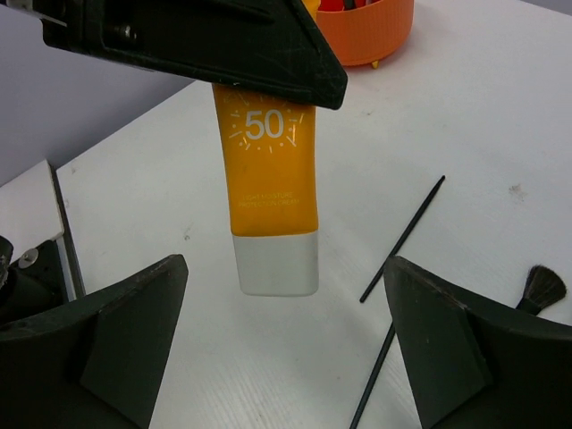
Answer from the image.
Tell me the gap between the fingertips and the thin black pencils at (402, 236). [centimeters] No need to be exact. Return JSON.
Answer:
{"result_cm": 23}
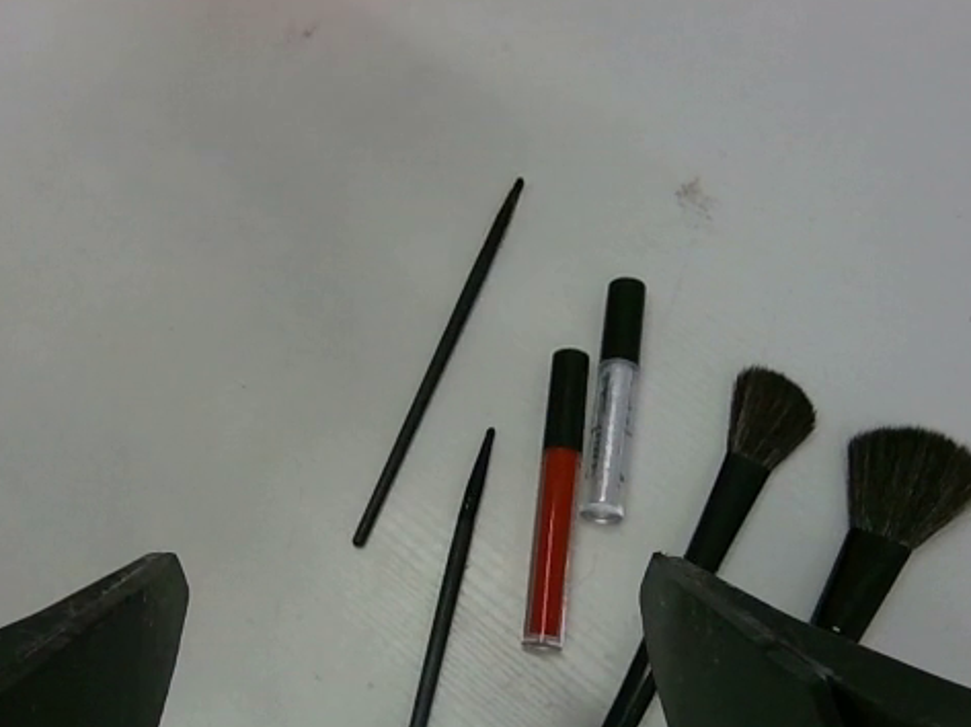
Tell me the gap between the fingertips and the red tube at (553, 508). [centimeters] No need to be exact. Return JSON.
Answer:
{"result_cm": 12}
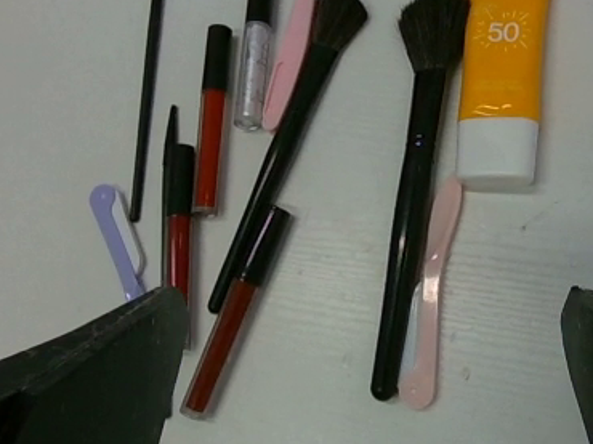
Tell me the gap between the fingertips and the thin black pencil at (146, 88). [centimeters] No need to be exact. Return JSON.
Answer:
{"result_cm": 25}
